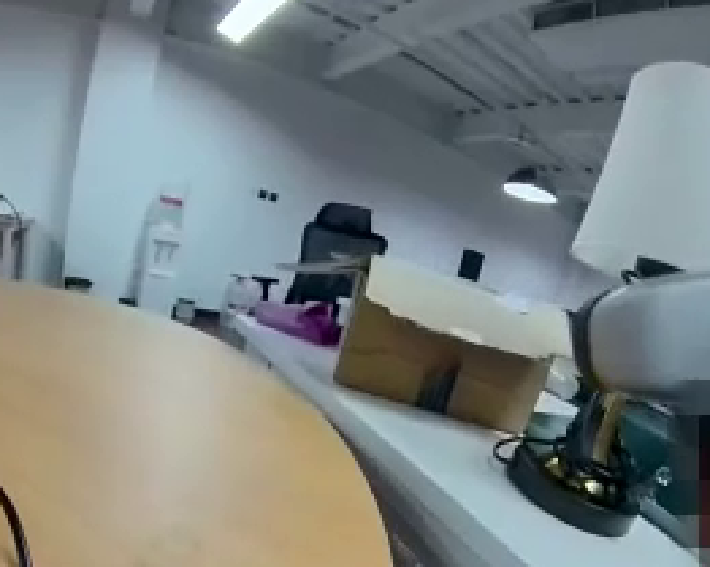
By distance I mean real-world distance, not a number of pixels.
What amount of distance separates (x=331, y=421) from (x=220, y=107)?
3.961 m

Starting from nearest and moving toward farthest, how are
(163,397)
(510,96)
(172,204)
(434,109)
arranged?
(163,397) < (172,204) < (510,96) < (434,109)

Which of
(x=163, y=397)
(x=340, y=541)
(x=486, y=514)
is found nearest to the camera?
(x=340, y=541)

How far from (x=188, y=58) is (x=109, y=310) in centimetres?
375.9

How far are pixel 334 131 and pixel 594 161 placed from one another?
10.601 feet

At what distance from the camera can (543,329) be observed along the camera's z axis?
47.2 centimetres

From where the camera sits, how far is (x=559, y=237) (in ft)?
21.635

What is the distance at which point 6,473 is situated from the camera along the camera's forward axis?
165 millimetres

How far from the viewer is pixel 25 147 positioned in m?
2.775

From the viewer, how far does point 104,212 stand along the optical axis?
315.3 centimetres

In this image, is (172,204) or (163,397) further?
(172,204)

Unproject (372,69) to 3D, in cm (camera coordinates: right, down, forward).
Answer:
(26.6, -234.2, 446.7)

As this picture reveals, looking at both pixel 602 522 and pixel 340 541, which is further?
pixel 602 522

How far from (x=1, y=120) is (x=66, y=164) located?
0.692 metres

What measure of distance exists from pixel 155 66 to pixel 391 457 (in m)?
3.915

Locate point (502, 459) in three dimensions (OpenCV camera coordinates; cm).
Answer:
(14.9, 16.2, 37.5)

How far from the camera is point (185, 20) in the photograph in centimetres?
338.9

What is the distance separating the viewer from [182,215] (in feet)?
11.766

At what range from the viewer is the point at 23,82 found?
2664mm

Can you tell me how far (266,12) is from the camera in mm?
2490

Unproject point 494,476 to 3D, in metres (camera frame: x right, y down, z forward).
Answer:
(0.136, 0.170, 0.355)

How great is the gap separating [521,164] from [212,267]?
14.711 feet

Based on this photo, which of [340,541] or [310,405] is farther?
[310,405]
